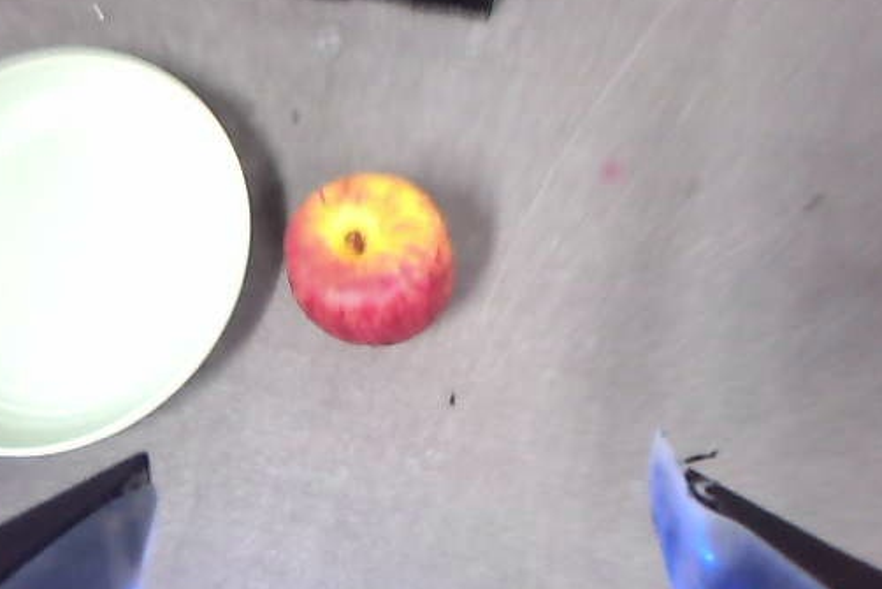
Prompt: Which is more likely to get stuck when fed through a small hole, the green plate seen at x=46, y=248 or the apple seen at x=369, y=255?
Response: the green plate

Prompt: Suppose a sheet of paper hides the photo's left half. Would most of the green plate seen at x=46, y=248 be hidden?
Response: yes

